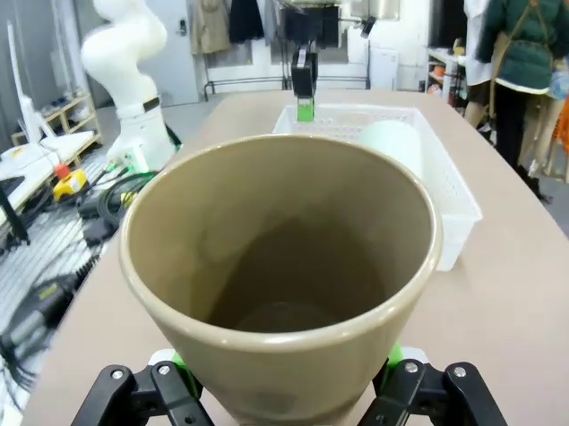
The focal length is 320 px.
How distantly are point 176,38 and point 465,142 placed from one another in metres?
3.460

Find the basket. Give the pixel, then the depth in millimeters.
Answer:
(446, 190), 326 millimeters

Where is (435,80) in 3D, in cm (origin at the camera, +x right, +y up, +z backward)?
(136.4, 121.4, -256.3)

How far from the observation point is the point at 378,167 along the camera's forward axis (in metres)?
0.099

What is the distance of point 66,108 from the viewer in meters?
2.380

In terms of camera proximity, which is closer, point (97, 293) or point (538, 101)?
point (97, 293)

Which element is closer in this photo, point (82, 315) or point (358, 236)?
point (358, 236)

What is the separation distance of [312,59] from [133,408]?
1.447 ft

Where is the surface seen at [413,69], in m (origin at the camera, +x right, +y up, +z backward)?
(1.467, 1.655, -3.280)

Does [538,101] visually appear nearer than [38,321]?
No

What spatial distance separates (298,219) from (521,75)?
5.547 ft

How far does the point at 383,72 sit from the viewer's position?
3.257 metres

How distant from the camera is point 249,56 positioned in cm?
351.0

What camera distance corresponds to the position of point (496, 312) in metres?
0.245

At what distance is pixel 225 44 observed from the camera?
3.310m

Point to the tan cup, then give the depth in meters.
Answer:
[280,265], 0.141 meters

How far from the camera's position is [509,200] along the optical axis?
381 millimetres

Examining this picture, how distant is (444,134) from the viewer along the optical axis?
1.838ft

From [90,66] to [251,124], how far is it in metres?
0.386
